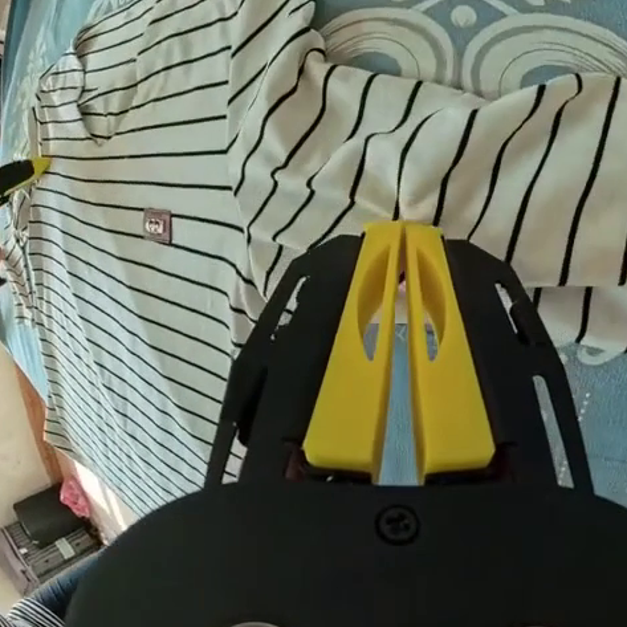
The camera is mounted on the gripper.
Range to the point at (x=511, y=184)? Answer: 136mm.
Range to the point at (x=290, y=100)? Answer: 187mm.
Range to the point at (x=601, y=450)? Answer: 151mm.
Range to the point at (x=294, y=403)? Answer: 74mm.
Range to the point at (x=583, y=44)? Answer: 106mm.
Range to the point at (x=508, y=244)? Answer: 141mm.
